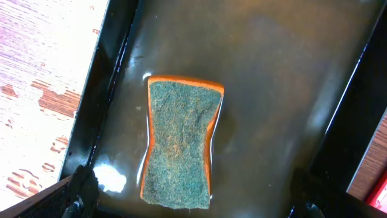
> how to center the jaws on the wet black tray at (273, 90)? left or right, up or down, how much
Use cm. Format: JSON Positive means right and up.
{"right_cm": 6.5, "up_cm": 1.5}
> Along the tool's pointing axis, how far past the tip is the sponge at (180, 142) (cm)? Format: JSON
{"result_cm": 3.8}
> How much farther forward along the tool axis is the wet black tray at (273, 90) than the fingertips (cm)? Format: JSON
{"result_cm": 7.9}
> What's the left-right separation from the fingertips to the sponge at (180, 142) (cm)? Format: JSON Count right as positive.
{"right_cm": -0.8}
